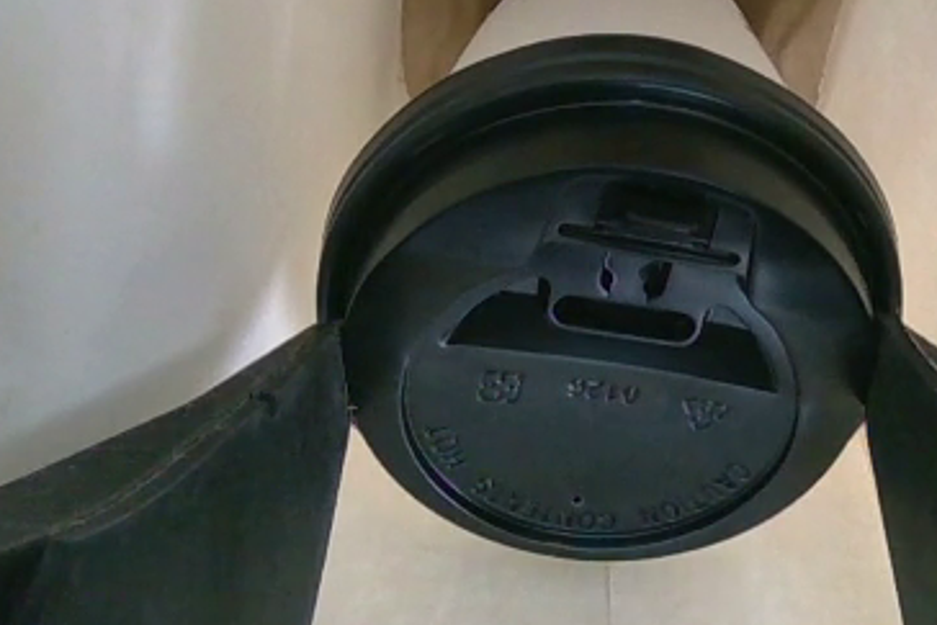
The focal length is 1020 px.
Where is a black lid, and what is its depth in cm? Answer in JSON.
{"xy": [606, 276], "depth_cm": 13.4}
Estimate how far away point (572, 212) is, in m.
0.130
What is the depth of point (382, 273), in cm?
13.2
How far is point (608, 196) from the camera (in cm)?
13.0
